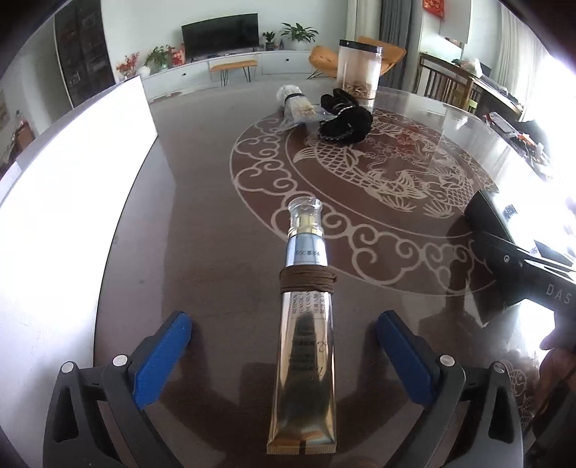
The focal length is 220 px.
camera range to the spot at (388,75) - 168.9 centimetres
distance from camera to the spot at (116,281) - 12.5 centimetres
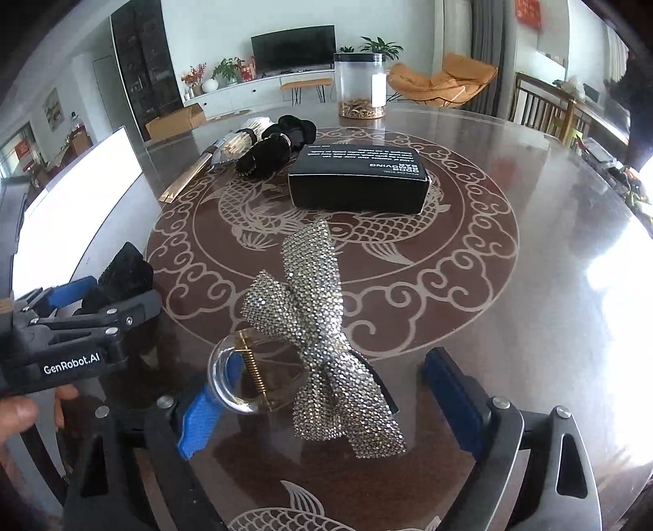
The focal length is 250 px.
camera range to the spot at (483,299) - 14.2 centimetres
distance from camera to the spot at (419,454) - 9.3 centimetres
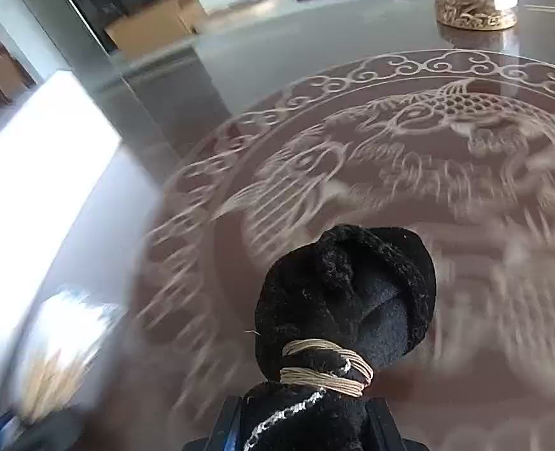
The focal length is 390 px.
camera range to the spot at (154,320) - 21.2 centimetres
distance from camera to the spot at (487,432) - 11.3 centimetres
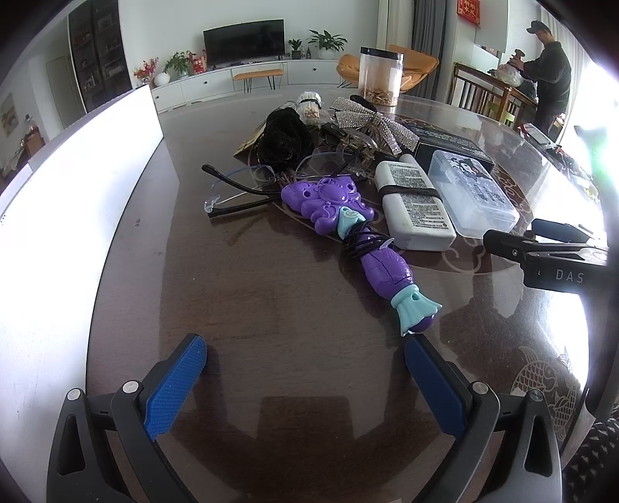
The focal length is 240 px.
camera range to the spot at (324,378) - 11.0 centimetres
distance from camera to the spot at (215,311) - 13.3 centimetres
